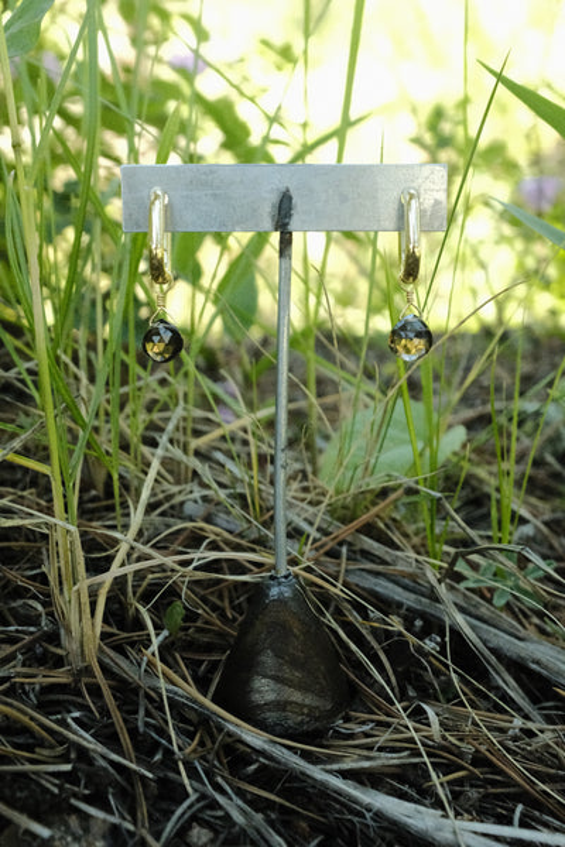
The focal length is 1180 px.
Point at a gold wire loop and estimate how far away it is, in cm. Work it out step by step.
Pixel: (160, 240)
Edge pixels: (157, 188), (163, 287)
Size in pixels = √((163 - 157)² + (287 - 188)²) = 99 px
Actual size ≈ 2.2 cm
Distance = focal length · actual size / size in pixels = 1180 · 2.2 / 99 = 26.2 cm
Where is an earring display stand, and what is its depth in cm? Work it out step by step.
Pixel: (283, 203)
Edge pixels: (283, 165), (283, 733)
Size in pixels = 733 - 165 = 568 px
Actual size ≈ 12.8 cm
Distance = focal length · actual size / size in pixels = 1180 · 12.8 / 568 = 26.6 cm
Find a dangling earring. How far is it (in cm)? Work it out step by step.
Pixel: (163, 283)
Edge pixels: (157, 188), (161, 362)
Size in pixels = √((161 - 157)² + (362 - 188)²) = 174 px
Actual size ≈ 3.9 cm
Distance = focal length · actual size / size in pixels = 1180 · 3.9 / 174 = 26.4 cm
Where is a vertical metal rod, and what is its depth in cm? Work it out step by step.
Pixel: (283, 386)
Edge pixels: (280, 575), (286, 191)
Size in pixels = √((286 - 280)² + (575 - 191)²) = 384 px
Actual size ≈ 9.1 cm
Distance = focal length · actual size / size in pixels = 1180 · 9.1 / 384 = 28.0 cm
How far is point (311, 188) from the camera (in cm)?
26.4
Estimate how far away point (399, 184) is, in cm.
26.4
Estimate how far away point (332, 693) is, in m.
0.275
